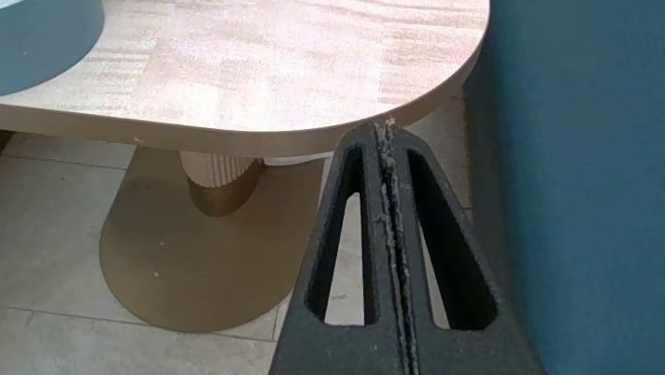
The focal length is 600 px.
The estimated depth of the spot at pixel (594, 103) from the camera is 82.0 cm.
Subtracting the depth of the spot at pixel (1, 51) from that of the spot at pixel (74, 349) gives 67.9 cm.
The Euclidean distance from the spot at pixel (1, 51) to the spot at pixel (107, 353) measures 78.2 cm.
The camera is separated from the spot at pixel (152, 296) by 102.9 cm.
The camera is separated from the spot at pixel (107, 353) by 97.2 cm.
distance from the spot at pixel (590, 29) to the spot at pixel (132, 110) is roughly 82.1 cm
